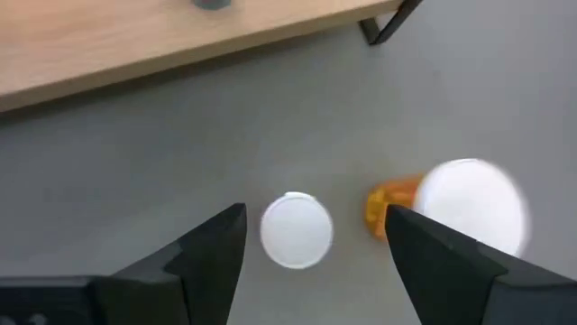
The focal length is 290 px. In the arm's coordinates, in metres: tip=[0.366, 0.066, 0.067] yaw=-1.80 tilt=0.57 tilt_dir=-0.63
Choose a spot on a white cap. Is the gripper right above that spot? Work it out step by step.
White cap: at (295, 222)
Where the gripper would land: (316, 216)
Error right in the image ~ -0.008 m
Error up in the image ~ -0.002 m
Image right, in the arm's axes = (cos(yaw), sin(yaw)) = (cos(-1.80), sin(-1.80)) = (-0.227, -0.974)
Image up, in the arm's axes = (-sin(yaw), cos(yaw)) = (0.974, -0.227)
Move = error right * image right + error up * image up = -0.008 * (-0.227, -0.974) + (-0.002) * (0.974, -0.227) = (0.000, 0.008) m
New position = tip + move = (0.366, 0.066) + (0.000, 0.008) = (0.366, 0.074) m
Distance to move = sqrt(0.000**2 + 0.008**2) = 0.008 m
Lined up (within 0.02 m)? 0.008 < 0.02, so yes
